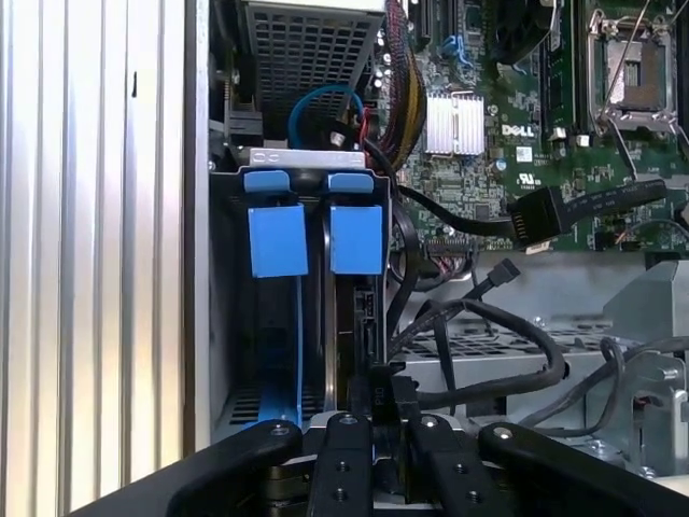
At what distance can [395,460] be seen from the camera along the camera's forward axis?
4.92 inches

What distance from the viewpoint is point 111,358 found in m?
0.294

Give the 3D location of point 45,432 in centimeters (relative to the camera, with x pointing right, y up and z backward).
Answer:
(-20.3, -11.5, -28.6)

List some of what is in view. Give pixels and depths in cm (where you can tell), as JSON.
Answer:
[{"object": "small black plug", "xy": [382, 380], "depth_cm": 16.0}, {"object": "disk", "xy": [352, 318], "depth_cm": 16.9}, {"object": "black cable", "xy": [474, 393]}]

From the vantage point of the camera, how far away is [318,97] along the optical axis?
0.227m

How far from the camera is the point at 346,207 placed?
16.3 centimetres

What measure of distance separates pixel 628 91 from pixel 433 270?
217 millimetres

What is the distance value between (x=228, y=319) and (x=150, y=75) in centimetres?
19.7

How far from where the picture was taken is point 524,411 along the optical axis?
0.234m

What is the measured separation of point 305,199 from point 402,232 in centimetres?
5.6

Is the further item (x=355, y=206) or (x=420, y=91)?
(x=420, y=91)

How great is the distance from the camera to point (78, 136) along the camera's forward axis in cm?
29.3

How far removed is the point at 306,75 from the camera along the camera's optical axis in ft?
0.675

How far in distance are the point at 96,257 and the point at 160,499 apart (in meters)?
0.256

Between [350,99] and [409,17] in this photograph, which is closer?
[350,99]

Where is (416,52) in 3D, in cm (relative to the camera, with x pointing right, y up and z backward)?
(5.2, 15.4, -31.0)

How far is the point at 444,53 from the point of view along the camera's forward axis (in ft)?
1.022
